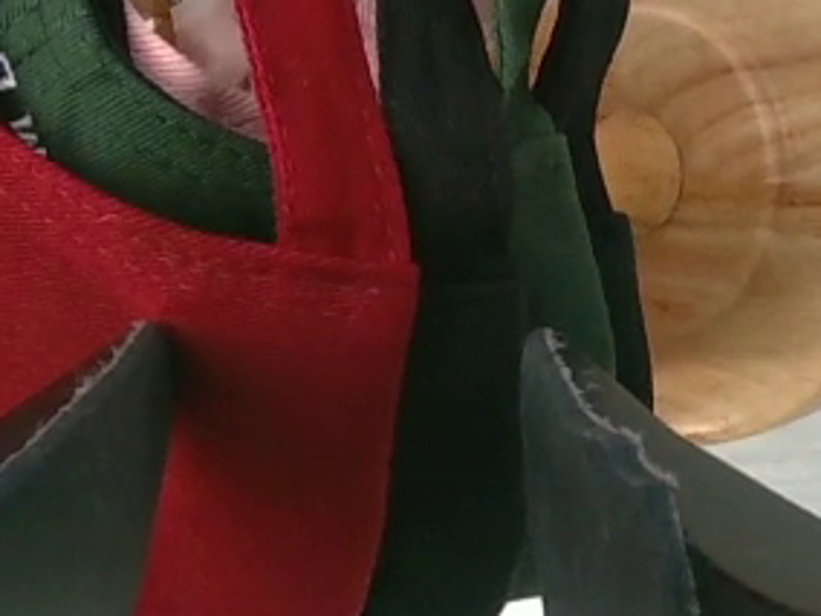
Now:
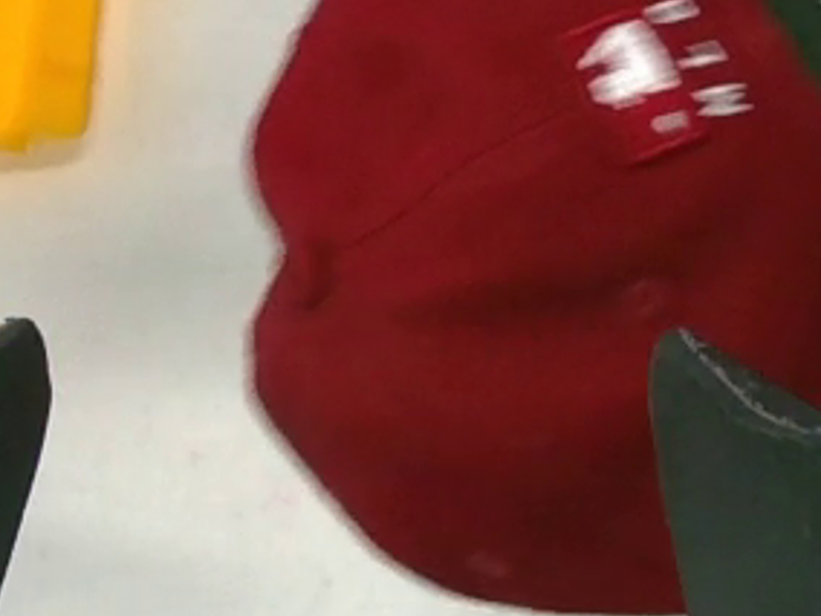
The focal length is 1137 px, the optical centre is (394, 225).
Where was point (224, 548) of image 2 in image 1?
hidden
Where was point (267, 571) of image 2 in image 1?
hidden
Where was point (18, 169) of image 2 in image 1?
out of view
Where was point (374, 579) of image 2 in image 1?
hidden
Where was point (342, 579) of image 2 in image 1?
hidden
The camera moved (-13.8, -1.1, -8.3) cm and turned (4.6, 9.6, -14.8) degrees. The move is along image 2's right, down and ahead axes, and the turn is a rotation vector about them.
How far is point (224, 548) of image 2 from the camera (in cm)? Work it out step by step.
In image 1: hidden, so can't triangulate
Depth ≈ 59.2 cm
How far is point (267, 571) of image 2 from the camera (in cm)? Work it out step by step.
In image 1: hidden, so can't triangulate
Depth ≈ 57.1 cm
